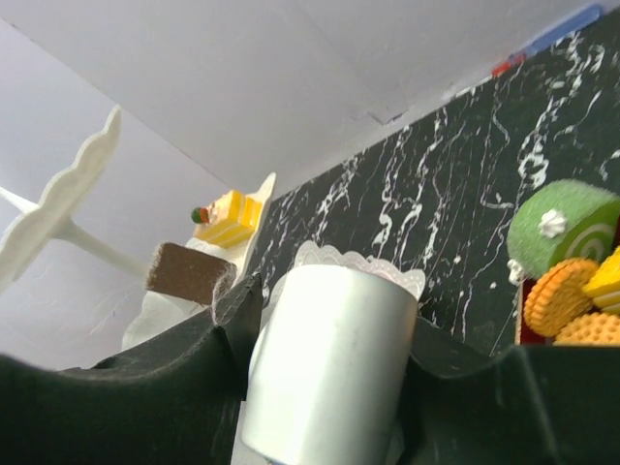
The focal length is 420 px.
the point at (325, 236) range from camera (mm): 560
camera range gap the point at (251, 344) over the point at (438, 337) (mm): 32
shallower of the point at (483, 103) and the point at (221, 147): point at (483, 103)
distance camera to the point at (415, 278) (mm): 336
